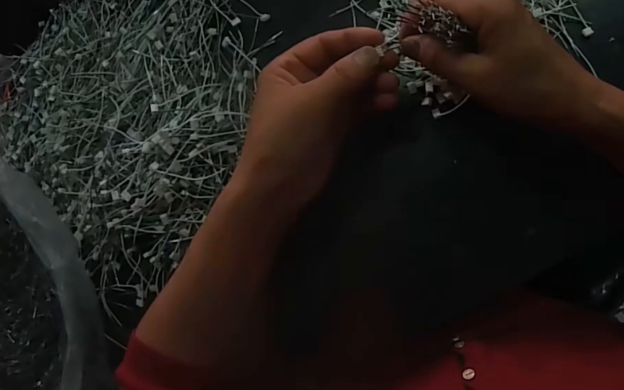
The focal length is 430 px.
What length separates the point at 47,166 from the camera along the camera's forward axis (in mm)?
399

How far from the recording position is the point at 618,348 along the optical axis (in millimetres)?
233

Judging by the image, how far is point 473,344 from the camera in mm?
292

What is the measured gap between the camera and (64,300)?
34.3cm

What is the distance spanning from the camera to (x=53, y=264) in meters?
0.349

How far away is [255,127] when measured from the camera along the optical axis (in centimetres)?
25.9

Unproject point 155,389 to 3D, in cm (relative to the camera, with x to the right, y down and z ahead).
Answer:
(-12.2, 15.0, 28.6)

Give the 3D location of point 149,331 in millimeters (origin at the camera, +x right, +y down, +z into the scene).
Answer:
(-124, 104, 294)

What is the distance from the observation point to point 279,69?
0.270m

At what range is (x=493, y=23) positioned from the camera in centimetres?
20.1

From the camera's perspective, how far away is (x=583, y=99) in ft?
0.650
